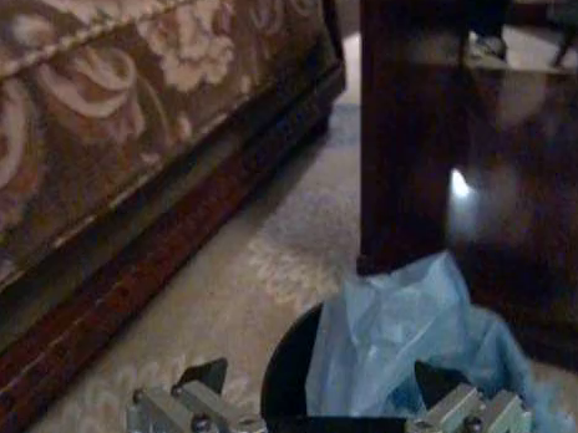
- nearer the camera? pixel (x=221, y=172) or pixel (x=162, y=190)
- pixel (x=162, y=190)
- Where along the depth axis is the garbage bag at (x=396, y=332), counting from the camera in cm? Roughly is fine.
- 30 cm
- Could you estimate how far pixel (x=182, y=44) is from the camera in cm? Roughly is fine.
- 68 cm
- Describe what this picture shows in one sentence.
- A gripper's two jaws point toward a dark bin with a light blue plastic bag in it, standing on a patterned carpet between a floral upholstered seat and a glossy dark wooden piece of furniture.
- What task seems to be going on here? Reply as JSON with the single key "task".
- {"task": "handling the plastic bag in a bin"}
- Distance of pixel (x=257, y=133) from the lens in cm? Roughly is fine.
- 105 cm
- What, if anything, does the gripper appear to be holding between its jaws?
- Nothing clearly visible
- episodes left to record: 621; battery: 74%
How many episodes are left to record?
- There are 621 episodes left to record.
